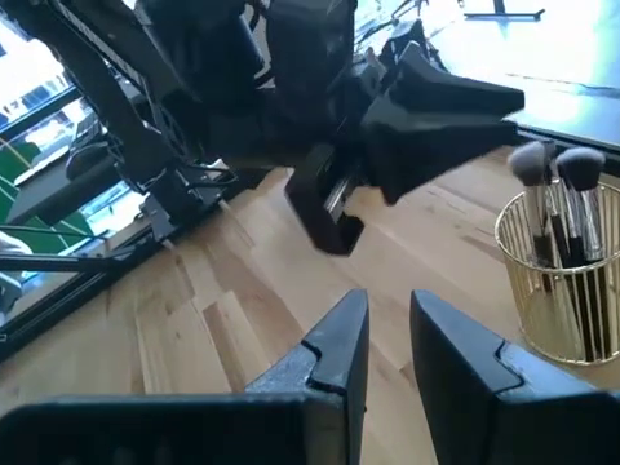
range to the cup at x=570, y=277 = 22.3 cm
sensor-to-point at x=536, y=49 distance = 246.4 cm
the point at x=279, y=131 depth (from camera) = 26.8 cm
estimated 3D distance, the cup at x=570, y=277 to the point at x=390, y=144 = 12.6 cm
